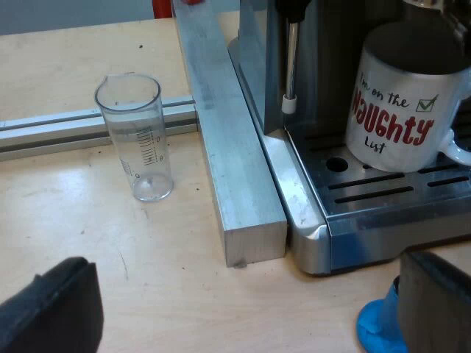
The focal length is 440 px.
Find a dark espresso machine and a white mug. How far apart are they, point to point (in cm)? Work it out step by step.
Dark espresso machine: pixel (355, 215), depth ≈ 34.2 cm
White mug: pixel (413, 82), depth ≈ 30.7 cm
Difference across the image ≈ 9.7 cm
Depth difference = 34.2 - 30.7 = 3.5 cm
Distance = sqrt(difference across the image^2 + depth difference^2) = sqrt(9.7^2 + 3.5^2) = 10.3 cm
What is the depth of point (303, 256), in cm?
35.1
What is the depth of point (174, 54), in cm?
61.3
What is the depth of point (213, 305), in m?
0.356
